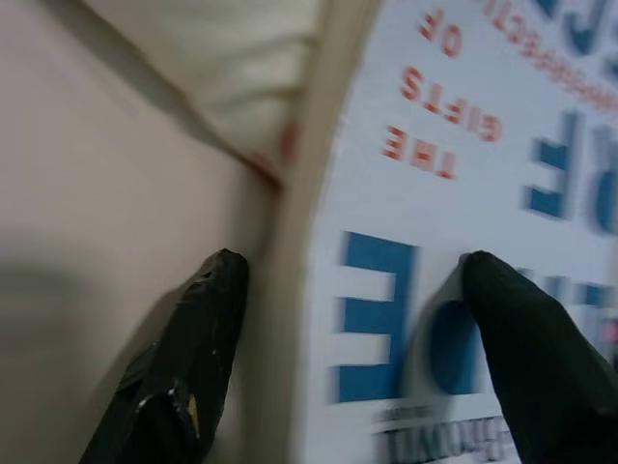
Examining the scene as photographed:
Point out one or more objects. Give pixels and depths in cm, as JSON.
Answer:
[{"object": "book", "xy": [463, 193], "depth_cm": 10.9}]

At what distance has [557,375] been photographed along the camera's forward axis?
2.69 inches

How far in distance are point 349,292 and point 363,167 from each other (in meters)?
0.03

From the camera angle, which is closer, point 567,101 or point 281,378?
point 281,378

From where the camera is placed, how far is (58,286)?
3.41 inches

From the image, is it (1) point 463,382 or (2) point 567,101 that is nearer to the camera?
(1) point 463,382

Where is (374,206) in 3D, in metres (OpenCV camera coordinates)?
(0.015, -0.006, 0.095)

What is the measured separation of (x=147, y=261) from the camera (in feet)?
0.32

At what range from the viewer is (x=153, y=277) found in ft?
0.32

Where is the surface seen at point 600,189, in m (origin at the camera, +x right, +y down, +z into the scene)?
(0.100, -0.015, 0.137)

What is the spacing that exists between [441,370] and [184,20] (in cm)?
9.9

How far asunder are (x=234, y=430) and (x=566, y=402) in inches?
2.80

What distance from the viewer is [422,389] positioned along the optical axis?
0.10 m

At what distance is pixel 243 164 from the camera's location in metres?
0.11

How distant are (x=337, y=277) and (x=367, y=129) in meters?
0.03

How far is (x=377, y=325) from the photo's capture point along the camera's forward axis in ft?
0.30

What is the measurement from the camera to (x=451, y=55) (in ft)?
0.33

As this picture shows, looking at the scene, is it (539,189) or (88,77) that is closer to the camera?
(88,77)
